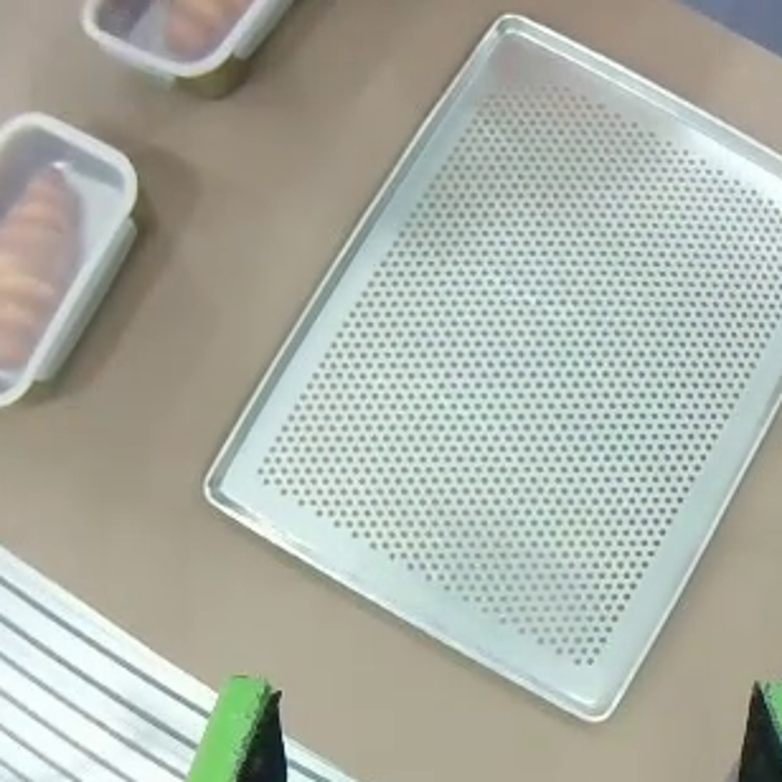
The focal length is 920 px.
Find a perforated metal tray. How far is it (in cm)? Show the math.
Position in the image: (542, 361)
Edge pixels: (398, 615), (687, 104)
Size in pixels = sqrt((687 - 398)^2 + (615 - 104)^2) = 587 px
Real size: about 40.9 cm
Distance = focal length * real size / size in pixels = 920 * 40.9 / 587 = 64.1 cm
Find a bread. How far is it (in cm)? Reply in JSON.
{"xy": [24, 255], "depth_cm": 57.4}
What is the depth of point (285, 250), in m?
0.614
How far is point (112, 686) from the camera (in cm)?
71.5
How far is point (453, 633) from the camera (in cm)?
59.0
